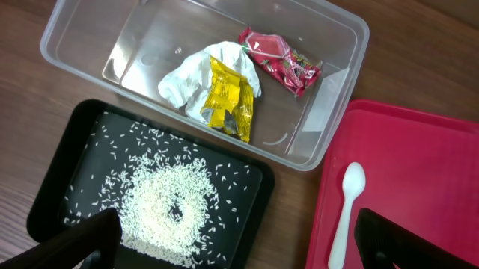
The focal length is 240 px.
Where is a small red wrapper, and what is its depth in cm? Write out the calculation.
Position in the image: (285, 64)
Edges: (245, 30), (310, 85)
Size in pixels = √((310 − 245)² + (85 − 30)²) = 85 px
Real size ≈ 11.9 cm
Distance = focal length × real size ÷ size in pixels = 240 × 11.9 ÷ 85 = 33.6 cm
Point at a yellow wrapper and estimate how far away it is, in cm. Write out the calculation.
Position in the image: (227, 110)
Edges: (208, 96), (252, 103)
Size in pixels = √((252 − 208)² + (103 − 96)²) = 45 px
Real size ≈ 6.0 cm
Distance = focal length × real size ÷ size in pixels = 240 × 6.0 ÷ 45 = 32.0 cm
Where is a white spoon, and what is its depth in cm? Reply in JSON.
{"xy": [355, 176], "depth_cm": 34.8}
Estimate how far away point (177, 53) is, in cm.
35.2
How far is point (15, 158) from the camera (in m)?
0.326
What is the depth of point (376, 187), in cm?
35.9
